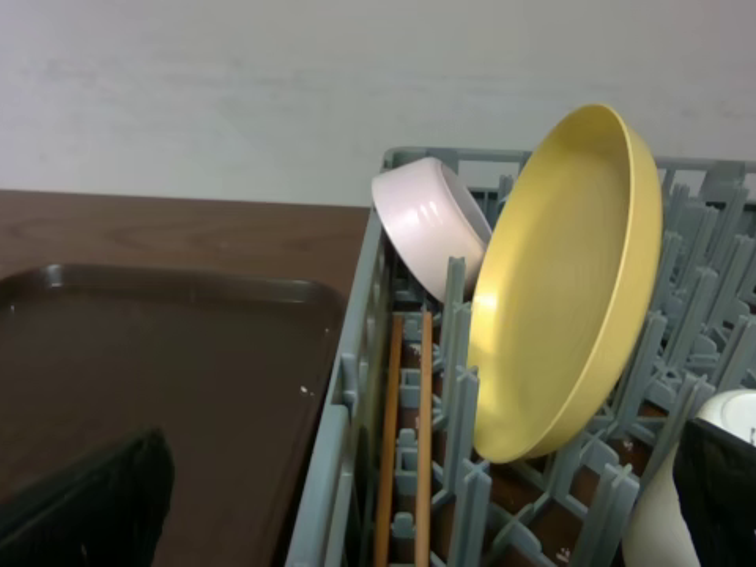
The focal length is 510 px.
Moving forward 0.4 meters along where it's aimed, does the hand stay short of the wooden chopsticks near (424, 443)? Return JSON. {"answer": false}
